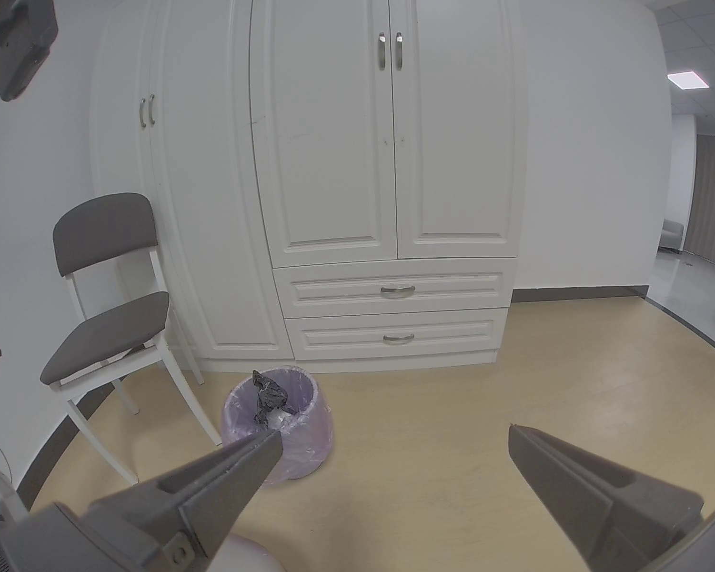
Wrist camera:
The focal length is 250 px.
In this image, the depth of the point at (304, 108) is roughly 60.7 cm.
The photo places the point at (461, 150) at a depth of 61.3 cm.
The offset in depth of the point at (525, 285) relative to the point at (327, 159) is 62.9 cm.
The distance from the camera to the point at (303, 185) is 68.8 cm.
From where the picture was taken, the point at (496, 384) is about 77.0 cm away.
